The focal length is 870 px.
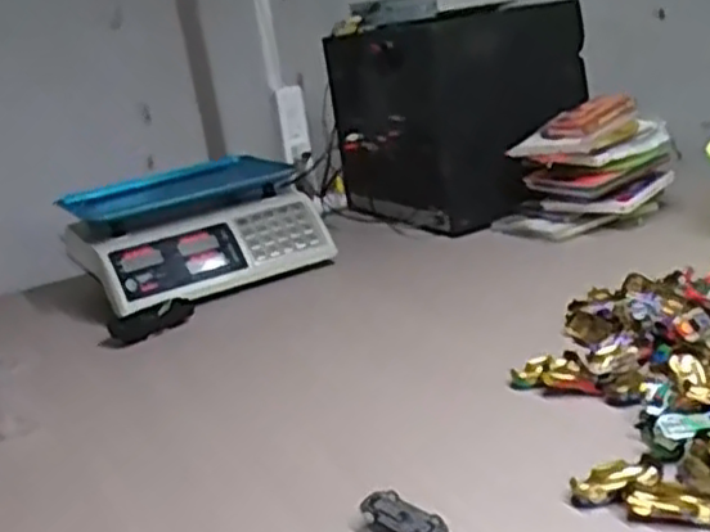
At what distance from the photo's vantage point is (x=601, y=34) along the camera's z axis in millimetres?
2020

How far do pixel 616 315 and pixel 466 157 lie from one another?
480 mm

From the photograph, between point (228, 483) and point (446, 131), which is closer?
point (228, 483)

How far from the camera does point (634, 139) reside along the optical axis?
118.8 cm

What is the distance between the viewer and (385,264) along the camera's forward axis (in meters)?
1.28

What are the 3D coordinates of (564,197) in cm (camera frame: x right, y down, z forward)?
(29.7, -9.8, 124.7)

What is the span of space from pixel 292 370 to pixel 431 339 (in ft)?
0.62

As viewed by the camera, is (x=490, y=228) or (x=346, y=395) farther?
(x=490, y=228)

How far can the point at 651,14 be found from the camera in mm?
2373

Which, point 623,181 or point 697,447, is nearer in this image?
point 697,447

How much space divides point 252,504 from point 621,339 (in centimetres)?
54.8

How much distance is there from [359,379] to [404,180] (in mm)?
367

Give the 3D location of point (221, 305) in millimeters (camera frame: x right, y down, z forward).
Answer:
(-181, 53, 1174)

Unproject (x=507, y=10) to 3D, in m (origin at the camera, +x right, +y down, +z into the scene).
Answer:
(0.223, -0.374, 1.290)

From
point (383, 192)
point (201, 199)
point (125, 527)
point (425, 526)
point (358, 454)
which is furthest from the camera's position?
point (383, 192)

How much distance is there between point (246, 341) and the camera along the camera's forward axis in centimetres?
115.2

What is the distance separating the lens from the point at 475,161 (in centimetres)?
130.7

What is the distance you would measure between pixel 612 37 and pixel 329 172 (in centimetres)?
89.3

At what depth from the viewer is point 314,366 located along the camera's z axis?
1.15 m

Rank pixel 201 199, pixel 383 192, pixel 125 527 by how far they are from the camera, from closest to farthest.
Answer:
pixel 125 527
pixel 201 199
pixel 383 192

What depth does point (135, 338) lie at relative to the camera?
3.599ft

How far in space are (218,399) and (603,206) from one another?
594mm

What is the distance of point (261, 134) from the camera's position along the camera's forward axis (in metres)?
1.82
